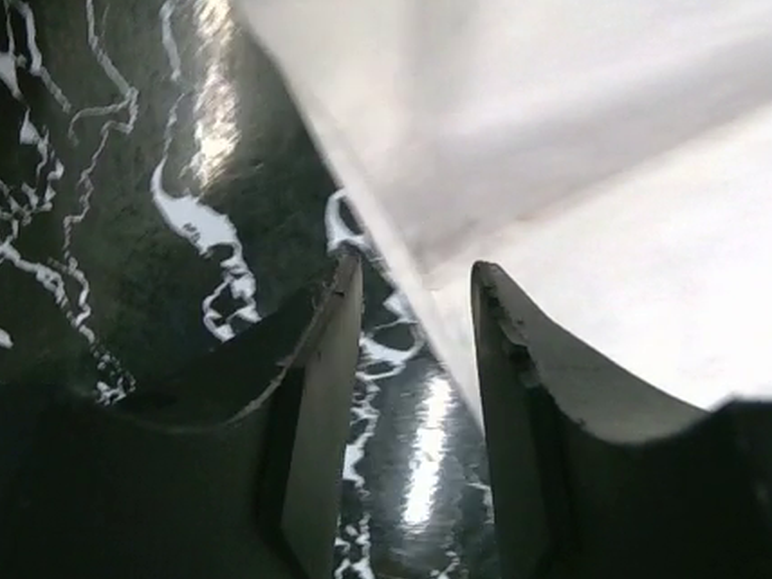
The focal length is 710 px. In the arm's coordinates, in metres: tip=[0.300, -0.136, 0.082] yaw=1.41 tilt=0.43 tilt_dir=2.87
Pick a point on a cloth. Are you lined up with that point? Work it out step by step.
Cloth: pixel (657, 55)
Spot straight below the gripper: (406, 149)
Gap right in the image ≈ 0.073 m
Gap up in the image ≈ 0.030 m
Image right, in the arm's axes = (cos(yaw), sin(yaw)) = (cos(1.41), sin(1.41)) = (0.160, 0.987)
Image up, in the arm's axes = (-sin(yaw), cos(yaw)) = (-0.987, 0.160)
Move = gap right × image right + gap up × image up = 0.073 × (0.160, 0.987) + 0.030 × (-0.987, 0.160) = (-0.018, 0.077) m
Goal = tip + move = (0.300, -0.136) + (-0.018, 0.077) = (0.282, -0.059) m
Distance to move = √((-0.018)² + 0.077²) = 0.079 m
Lined up (within 0.02 m)? 0.079 ≥ 0.02, so no
